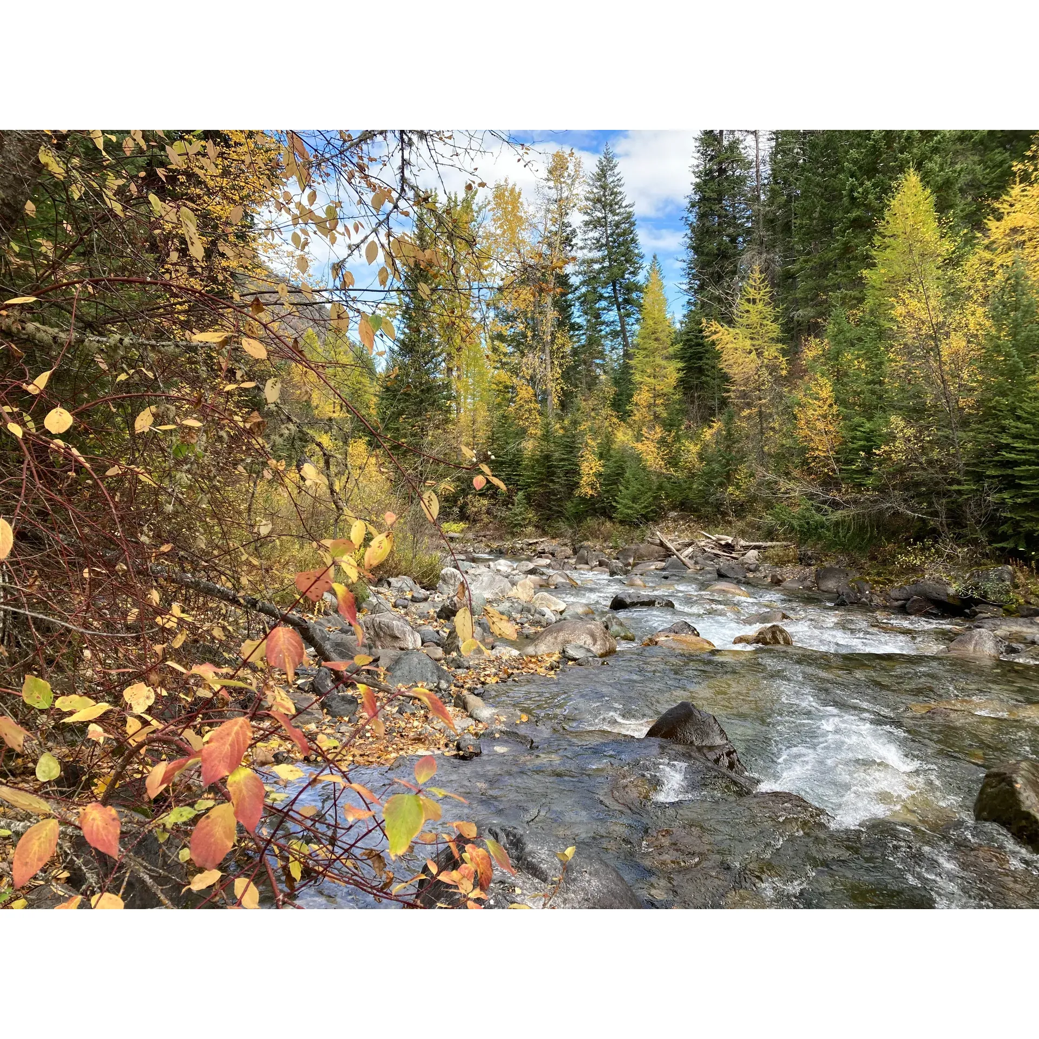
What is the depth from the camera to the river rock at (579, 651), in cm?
530.9
